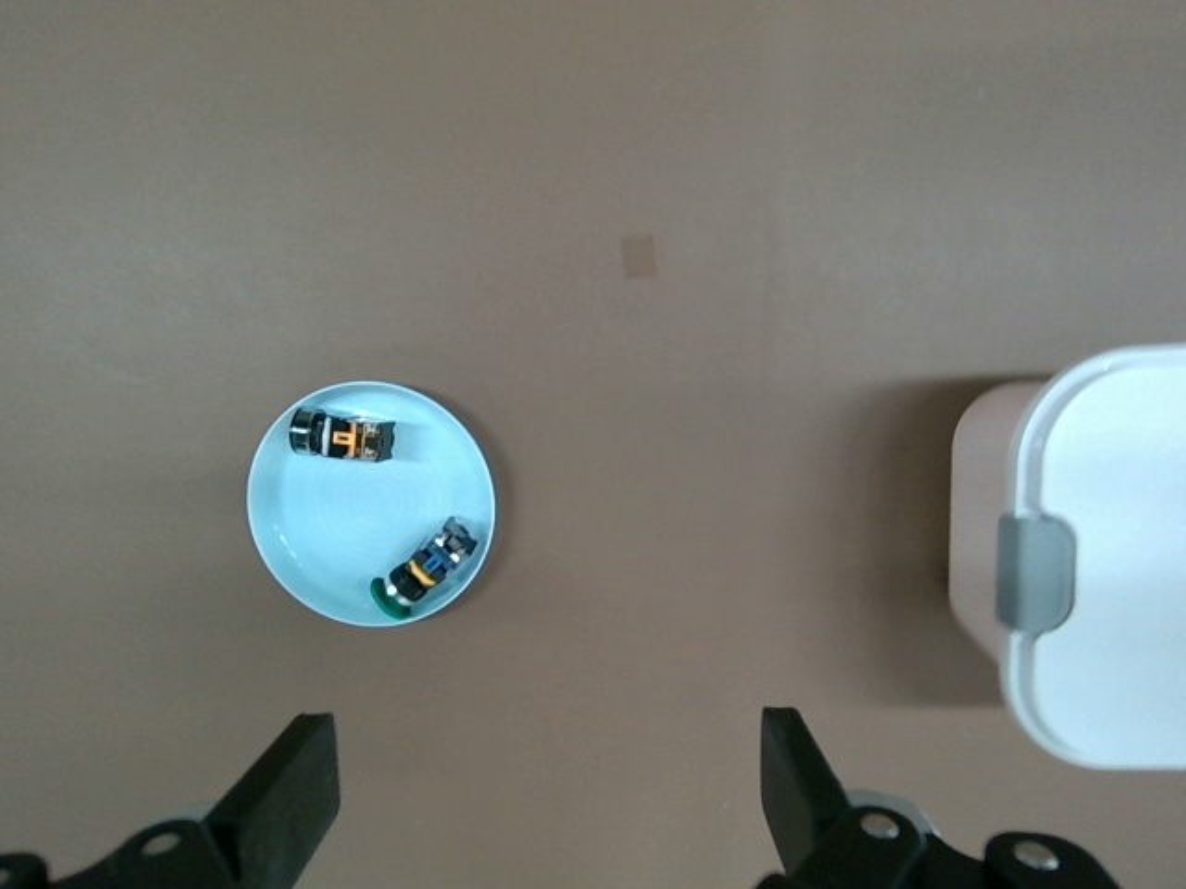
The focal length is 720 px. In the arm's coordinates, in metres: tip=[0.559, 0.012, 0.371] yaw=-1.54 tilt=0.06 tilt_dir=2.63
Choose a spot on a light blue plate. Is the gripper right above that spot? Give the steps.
Light blue plate: at (336, 523)
Going straight down, the gripper lands at: (600, 465)
Offset right in the image ≈ -0.204 m
Offset up in the image ≈ -0.041 m
Image right, in the arm's axes = (cos(yaw), sin(yaw)) = (cos(-1.54), sin(-1.54)) = (0.031, -1.000)
Image up, in the arm's axes = (-sin(yaw), cos(yaw)) = (1.000, 0.031)
Move = offset right · image right + offset up · image up = -0.204 · (0.031, -1.000) + (-0.041) · (1.000, 0.031) = (-0.047, 0.203) m
New position = tip + move = (0.559, 0.012) + (-0.047, 0.203) = (0.512, 0.215) m
Length of the move = √((-0.047)² + 0.203²) = 0.208 m
Lined up (within 0.02 m)? 0.208 ≥ 0.02, so no
